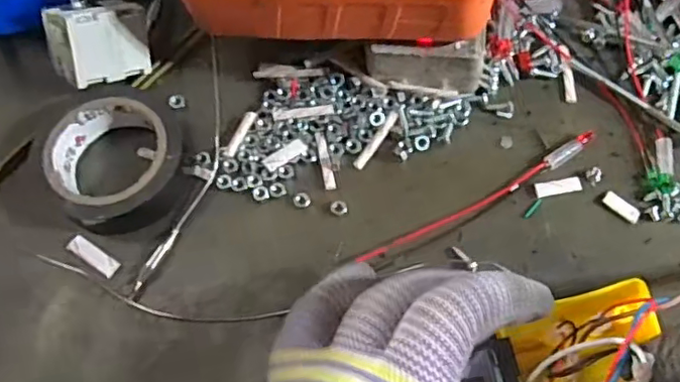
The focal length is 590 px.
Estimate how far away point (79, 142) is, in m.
0.245
